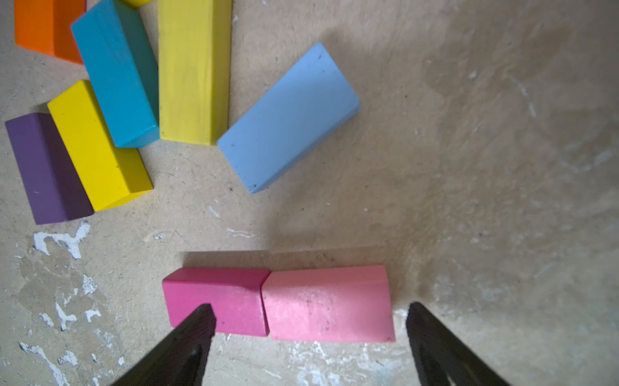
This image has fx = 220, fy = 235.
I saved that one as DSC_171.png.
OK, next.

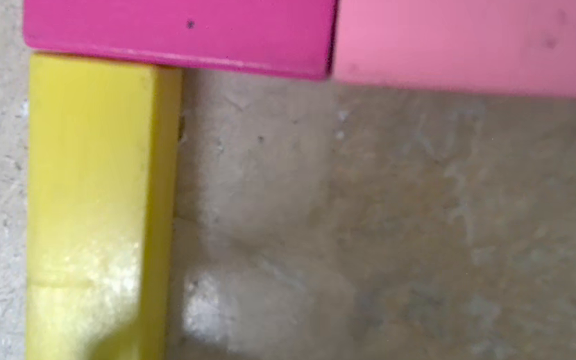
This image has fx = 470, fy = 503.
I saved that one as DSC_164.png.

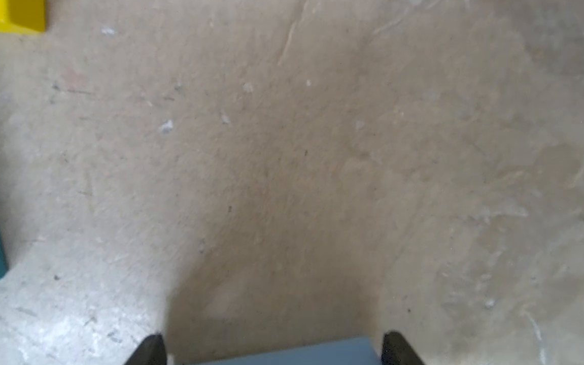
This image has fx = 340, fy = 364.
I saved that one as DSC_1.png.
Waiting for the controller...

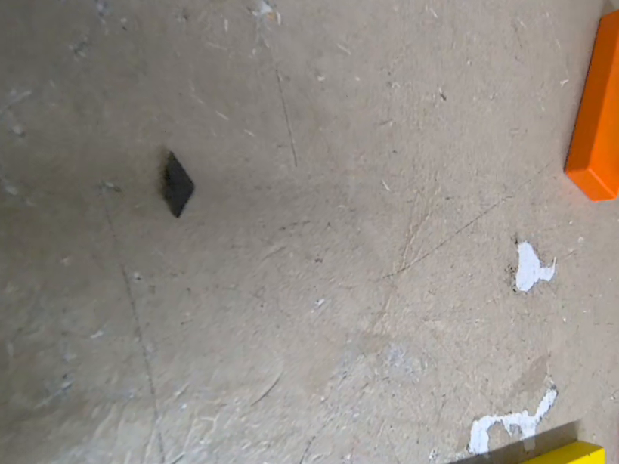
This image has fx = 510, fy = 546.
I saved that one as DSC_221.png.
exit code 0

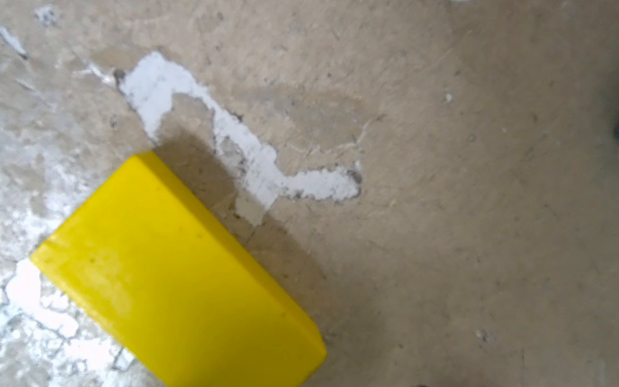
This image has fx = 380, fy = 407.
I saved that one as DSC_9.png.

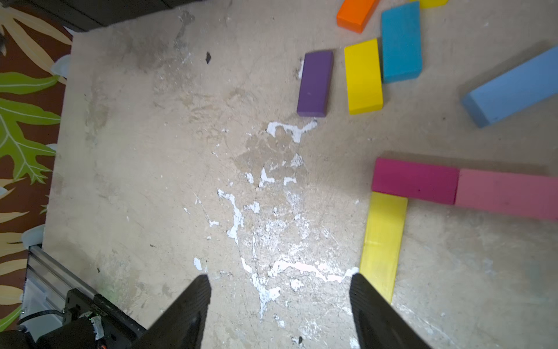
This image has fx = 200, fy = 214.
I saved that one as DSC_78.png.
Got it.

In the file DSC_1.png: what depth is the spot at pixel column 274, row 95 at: 0.092 meters
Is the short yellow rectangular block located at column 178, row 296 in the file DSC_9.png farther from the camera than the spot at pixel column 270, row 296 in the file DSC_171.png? No
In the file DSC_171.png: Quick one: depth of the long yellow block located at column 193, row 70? 0.099 meters
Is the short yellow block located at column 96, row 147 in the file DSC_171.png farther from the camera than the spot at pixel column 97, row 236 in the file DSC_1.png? Yes
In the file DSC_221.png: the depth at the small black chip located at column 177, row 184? 0.145 meters
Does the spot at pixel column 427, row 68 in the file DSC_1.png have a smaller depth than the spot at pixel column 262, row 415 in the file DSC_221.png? Yes
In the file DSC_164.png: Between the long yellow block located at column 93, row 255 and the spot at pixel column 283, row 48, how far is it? 0.054 meters
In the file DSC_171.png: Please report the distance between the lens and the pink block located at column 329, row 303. 0.100 meters
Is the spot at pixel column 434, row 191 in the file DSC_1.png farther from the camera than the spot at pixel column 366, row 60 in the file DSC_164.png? Yes
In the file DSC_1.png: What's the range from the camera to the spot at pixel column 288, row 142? 0.095 meters
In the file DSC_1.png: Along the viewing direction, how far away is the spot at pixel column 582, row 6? 0.097 meters
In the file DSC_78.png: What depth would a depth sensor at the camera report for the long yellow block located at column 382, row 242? 0.176 meters
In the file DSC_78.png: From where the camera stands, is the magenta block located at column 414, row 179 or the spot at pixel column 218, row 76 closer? The magenta block located at column 414, row 179
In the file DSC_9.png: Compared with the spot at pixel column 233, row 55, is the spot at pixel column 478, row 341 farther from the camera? Yes
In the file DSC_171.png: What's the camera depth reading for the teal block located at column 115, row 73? 0.107 meters
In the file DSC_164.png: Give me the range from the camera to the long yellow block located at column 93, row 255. 0.092 meters
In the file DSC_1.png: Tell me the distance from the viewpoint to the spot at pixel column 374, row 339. 0.109 meters
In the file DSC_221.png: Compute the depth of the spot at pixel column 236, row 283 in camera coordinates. 0.152 meters
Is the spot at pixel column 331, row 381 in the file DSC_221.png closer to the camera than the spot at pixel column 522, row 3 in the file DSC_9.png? No
